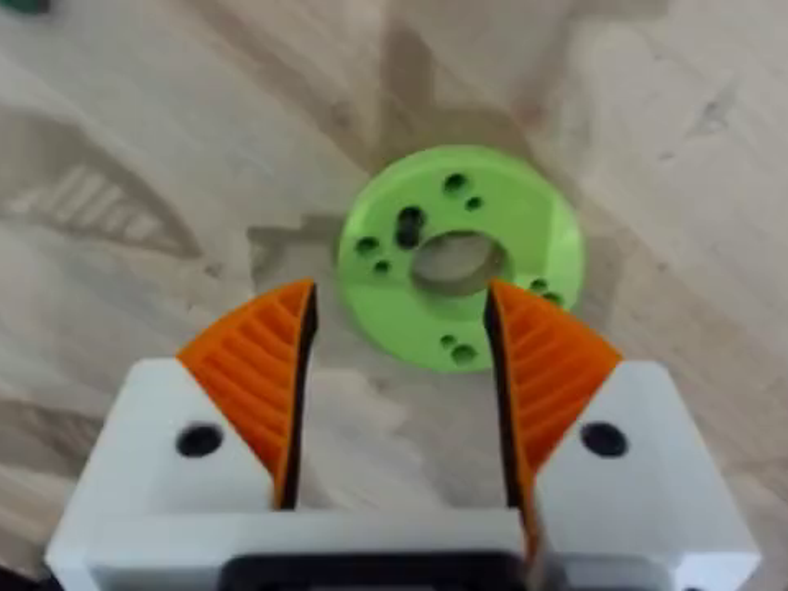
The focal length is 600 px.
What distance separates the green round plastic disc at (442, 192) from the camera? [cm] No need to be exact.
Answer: ~20cm
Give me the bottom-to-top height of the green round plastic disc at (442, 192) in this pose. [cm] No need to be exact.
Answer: ~2cm
